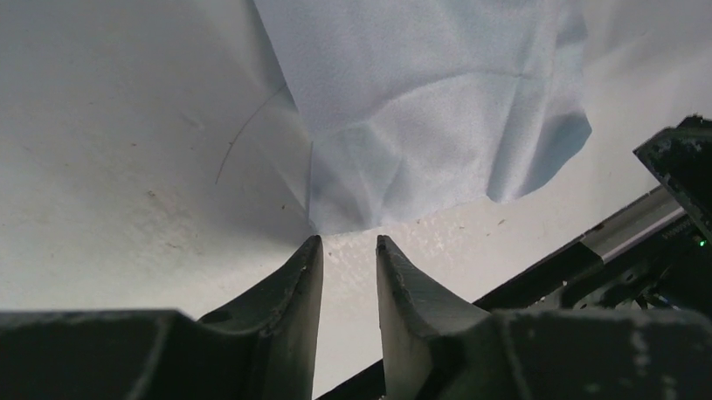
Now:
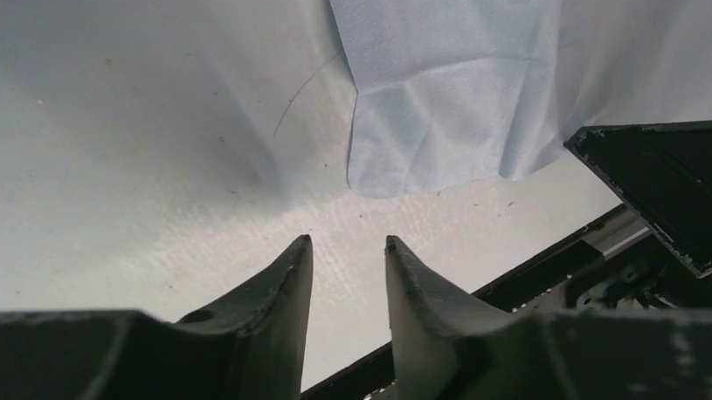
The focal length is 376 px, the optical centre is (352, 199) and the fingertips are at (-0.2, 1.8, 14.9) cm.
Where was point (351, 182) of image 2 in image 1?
[315, 222]
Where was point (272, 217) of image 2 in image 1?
[225, 265]
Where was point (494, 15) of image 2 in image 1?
[477, 26]
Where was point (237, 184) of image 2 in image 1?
[178, 237]
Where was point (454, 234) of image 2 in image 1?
[438, 258]
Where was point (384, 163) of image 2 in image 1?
[351, 200]
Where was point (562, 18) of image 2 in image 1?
[559, 25]
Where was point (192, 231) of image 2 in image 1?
[133, 289]
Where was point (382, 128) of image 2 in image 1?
[345, 167]
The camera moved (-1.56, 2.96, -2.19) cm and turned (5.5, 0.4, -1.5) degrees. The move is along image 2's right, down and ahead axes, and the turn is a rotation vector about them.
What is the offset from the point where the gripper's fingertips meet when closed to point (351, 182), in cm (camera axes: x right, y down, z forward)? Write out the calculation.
In image 1: (315, 222)
Lens distortion: small
Without the rotation = (315, 222) rotated by (-5.5, -0.4, 1.5) degrees = (311, 258)
Shift in y = 258 - 182 = 76 px
Pixels from centre = 258 - 199 = 59 px
Depth = (focal length × move down - pixels from centre × move ahead) / shift = (376 × 2.96 - 59 × (-2.19)) / 76 = (1112.96 - (-129.21)) / 76 = 1242.17 / 76 = 16.3 cm
Right of the camera = (x - centre x) × depth / focal length = (351 - 352) × 16.3 / 376 = 0.0 cm
Down from the camera = (y - centre y) × depth / focal length = (182 - 199) × 16.3 / 376 = -0.7 cm
From the fingertips = (right, down, depth) - fingertips = (0.0, -0.7, 16.3) - (-0.2, 1.8, 14.9) = (0.2, -2.5, 1.4) cm
Between the fingers? no
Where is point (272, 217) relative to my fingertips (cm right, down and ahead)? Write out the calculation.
In image 1: (225, 265)
Lens distortion: small
Without the rotation = (225, 265) rotated by (-5.5, -0.4, 1.5) degrees = (217, 300)
Shift in y = 300 - 217 = 83 px
Pixels from centre = 300 - 199 = 101 px
Depth = (focal length × move down - pixels from centre × move ahead) / shift = (376 × 2.96 - 101 × (-2.19)) / 83 = (1112.96 - (-221.19)) / 83 = 1334.15 / 83 = 16.1 cm
Right of the camera = (x - centre x) × depth / focal length = (272 - 352) × 16.1 / 376 = -3.4 cm
Down from the camera = (y - centre y) × depth / focal length = (217 - 199) × 16.1 / 376 = 0.8 cm
From the fingertips = (right, down, depth) - fingertips = (-3.4, 0.8, 16.1) - (-0.2, 1.8, 14.9) = (-3.2, -1.0, 1.2) cm
Between the fingers? maybe
